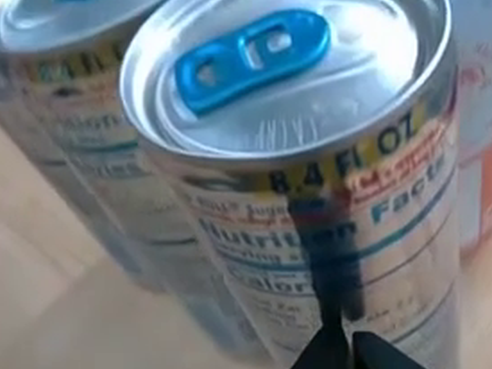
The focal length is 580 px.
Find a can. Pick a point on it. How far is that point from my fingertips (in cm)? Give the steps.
Where the fingertips would meet: at (363, 349), depth ≈ 10.9 cm
Can: at (288, 72), depth ≈ 8.7 cm
Forward = object depth - fingertip depth = 8.7 - 10.9 = -2.2 cm
Right of the fingertips ≈ -1.3 cm
Down from the fingertips ≈ -4.5 cm
Distance = √(forward² + right² + down²) = √((-2.2)² + (-1.3)² + (-4.5)²) = 5.2 cm
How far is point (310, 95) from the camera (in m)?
0.08
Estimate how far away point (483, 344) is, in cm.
19.5
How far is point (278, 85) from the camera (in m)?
0.09
